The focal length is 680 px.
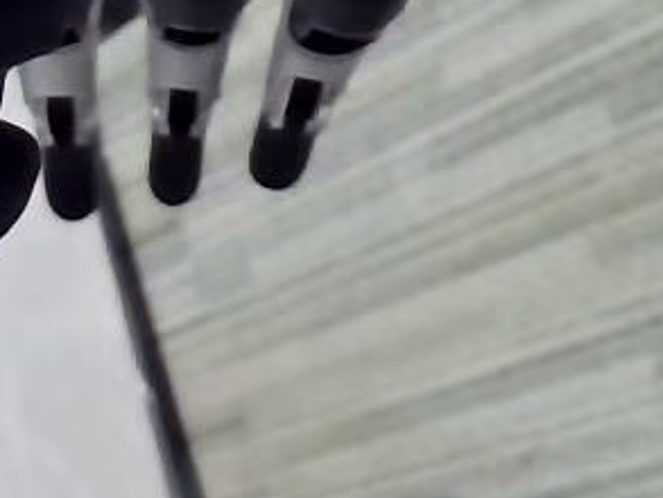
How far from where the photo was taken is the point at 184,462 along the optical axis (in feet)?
2.044

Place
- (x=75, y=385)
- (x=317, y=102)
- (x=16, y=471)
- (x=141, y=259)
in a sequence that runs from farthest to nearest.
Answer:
(x=141, y=259)
(x=75, y=385)
(x=16, y=471)
(x=317, y=102)

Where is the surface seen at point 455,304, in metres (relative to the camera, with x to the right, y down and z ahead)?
(0.098, 0.045, 0.590)

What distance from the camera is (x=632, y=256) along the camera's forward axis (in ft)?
1.829

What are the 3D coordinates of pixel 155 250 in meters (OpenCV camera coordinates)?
(-0.187, -0.001, 0.709)

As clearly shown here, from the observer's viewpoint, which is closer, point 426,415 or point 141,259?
point 426,415

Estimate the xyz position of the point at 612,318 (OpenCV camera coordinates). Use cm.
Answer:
(20.0, 5.2, 55.0)

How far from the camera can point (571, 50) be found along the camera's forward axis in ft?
2.014

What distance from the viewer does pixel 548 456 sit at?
539 mm

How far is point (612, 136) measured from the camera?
0.586 m

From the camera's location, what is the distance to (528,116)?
2.005ft

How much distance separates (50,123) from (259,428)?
531mm

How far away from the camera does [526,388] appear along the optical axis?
556mm

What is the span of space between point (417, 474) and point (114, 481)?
0.246m

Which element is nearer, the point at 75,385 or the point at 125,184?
the point at 75,385

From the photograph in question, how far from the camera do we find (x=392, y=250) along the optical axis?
0.621m

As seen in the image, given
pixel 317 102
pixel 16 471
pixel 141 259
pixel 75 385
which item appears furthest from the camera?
pixel 141 259

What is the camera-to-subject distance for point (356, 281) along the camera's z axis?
0.624 metres

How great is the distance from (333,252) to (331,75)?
51.0 centimetres

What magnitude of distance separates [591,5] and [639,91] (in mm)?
85

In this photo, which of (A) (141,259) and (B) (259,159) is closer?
(B) (259,159)

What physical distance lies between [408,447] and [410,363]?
0.069 metres

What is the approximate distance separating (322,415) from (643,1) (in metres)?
0.413
